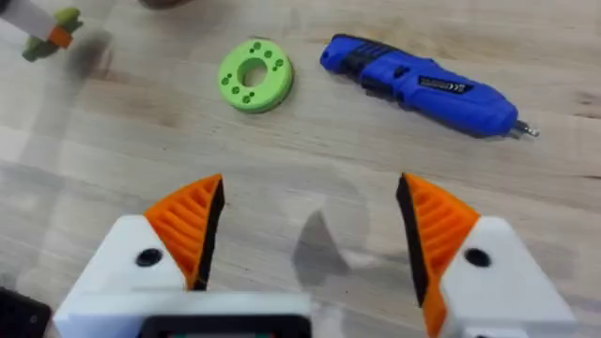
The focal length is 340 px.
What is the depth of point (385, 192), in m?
0.36
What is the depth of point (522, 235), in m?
0.33
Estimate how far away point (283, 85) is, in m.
0.40
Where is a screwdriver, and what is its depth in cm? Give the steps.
Position in the image: (406, 78)
Endpoints: (328, 45), (538, 134)
Span in the image = √((538 − 328)² + (134 − 45)²) = 228 px
True span ≈ 23.3 cm
Depth = focal length × true span ÷ span in the image = 340 × 23.3 ÷ 228 = 34.7 cm
